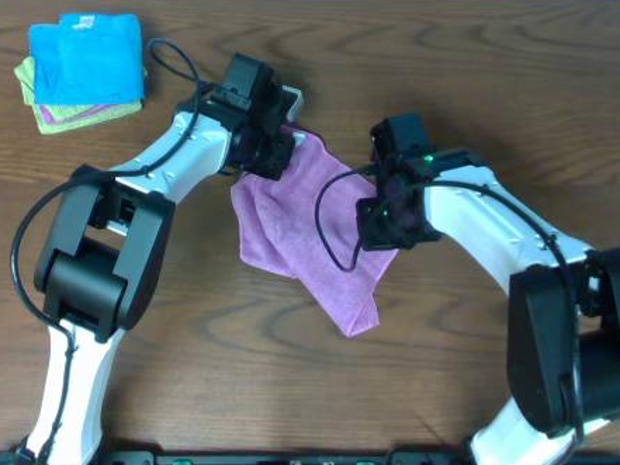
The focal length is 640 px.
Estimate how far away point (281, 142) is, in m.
0.872
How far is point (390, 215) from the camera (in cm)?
77.7
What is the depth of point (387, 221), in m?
0.790
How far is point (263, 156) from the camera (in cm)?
86.3
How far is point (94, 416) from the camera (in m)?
0.673
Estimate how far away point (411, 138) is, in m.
0.721
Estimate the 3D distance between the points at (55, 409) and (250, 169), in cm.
41.3
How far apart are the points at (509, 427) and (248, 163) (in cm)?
45.2
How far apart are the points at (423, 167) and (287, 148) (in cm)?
26.0
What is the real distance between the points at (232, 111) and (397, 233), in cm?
25.3
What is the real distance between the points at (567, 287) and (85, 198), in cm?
39.0
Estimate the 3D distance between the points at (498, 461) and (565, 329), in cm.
23.9
